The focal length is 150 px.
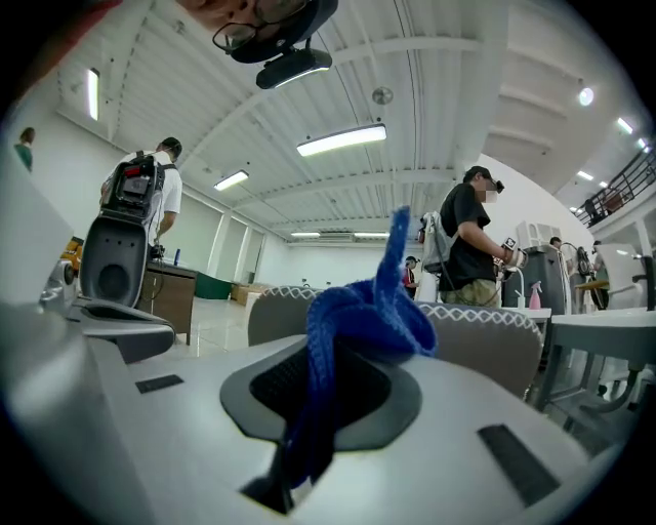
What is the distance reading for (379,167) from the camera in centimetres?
237.0

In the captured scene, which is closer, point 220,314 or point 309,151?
point 309,151

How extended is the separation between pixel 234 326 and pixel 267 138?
9.813ft

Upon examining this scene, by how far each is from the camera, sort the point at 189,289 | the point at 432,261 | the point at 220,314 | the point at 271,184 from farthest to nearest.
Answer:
the point at 271,184 > the point at 220,314 > the point at 189,289 > the point at 432,261

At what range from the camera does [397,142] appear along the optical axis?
180.0 centimetres

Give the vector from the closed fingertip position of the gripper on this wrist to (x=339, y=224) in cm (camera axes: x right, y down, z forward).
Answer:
(35.4, -107.9, 450.7)

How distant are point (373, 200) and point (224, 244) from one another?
4.562 meters

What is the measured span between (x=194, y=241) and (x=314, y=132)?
4.244 m

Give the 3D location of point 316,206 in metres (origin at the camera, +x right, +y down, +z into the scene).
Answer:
(-0.323, -1.370, 4.011)

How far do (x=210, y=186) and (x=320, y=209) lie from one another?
10.072 ft

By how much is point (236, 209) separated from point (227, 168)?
182.6cm

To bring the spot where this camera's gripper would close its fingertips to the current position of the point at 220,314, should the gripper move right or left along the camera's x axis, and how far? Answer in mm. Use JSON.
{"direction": "left", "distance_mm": 2014}

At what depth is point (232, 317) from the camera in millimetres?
2497

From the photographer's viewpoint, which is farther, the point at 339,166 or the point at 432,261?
the point at 339,166

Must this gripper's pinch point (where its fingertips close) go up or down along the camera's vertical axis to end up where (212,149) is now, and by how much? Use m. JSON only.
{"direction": "up", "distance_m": 2.083}

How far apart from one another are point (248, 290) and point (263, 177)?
114.58 inches

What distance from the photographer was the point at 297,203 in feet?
12.944

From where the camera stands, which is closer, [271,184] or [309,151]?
[309,151]

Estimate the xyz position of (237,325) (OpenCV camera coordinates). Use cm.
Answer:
(-143.8, 107.1, 213.2)

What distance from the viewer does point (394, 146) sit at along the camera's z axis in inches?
74.08

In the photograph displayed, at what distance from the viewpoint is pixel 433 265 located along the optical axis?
32.37 inches

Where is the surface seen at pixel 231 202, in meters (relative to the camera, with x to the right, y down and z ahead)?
(-2.970, -1.694, 4.141)

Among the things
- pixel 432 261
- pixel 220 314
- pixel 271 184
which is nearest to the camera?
pixel 432 261

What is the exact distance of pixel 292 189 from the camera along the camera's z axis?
3.277 metres

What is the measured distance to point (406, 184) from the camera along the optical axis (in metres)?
2.609

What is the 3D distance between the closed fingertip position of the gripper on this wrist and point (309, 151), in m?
2.346

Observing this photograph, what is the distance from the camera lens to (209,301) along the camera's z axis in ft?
10.392
